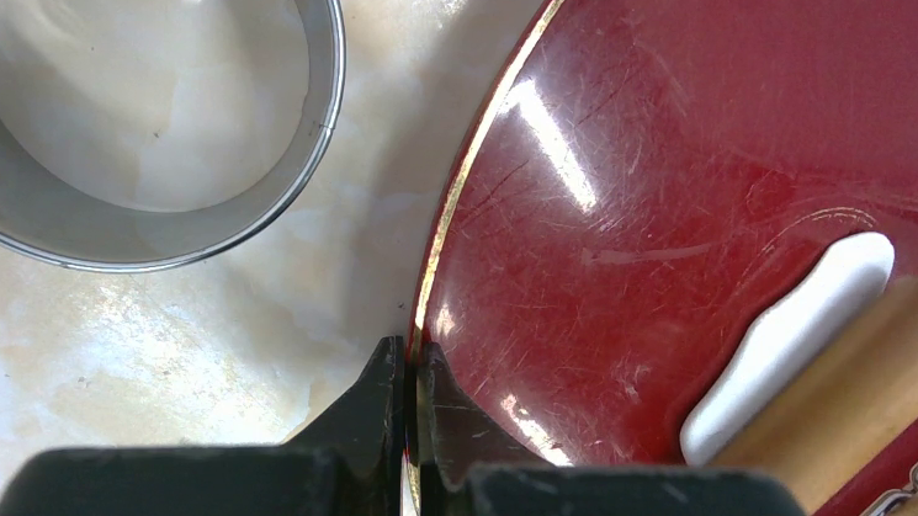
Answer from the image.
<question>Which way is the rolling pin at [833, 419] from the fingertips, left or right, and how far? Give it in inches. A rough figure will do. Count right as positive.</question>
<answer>+5</answer>
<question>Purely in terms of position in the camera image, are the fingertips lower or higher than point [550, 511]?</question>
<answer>Higher</answer>
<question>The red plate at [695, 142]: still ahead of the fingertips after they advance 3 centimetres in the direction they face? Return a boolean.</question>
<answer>True</answer>
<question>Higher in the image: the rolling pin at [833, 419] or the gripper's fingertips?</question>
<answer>The gripper's fingertips</answer>
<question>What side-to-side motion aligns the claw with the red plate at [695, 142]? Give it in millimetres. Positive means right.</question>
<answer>+80</answer>
